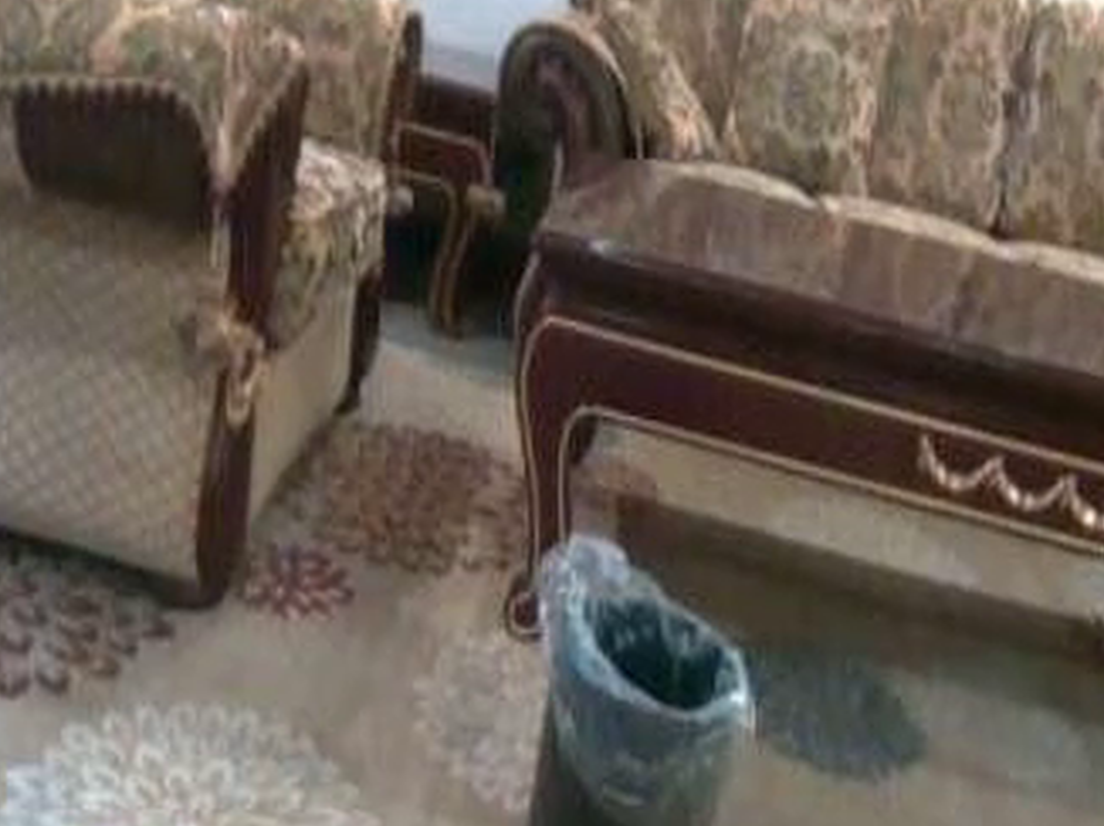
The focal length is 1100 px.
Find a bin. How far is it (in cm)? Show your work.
Position in the image: (631, 780)
Edge pixels: (539, 750), (731, 766)
Size in pixels = sqrt((731 - 539)**2 + (766 - 750)**2) = 193 px
Real size ~ 22.4 cm
Distance from the camera = focal length * real size / size in pixels = 1100 * 22.4 / 193 = 127.7 cm
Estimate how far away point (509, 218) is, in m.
2.808
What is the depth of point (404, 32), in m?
2.276
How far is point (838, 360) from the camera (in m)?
1.661
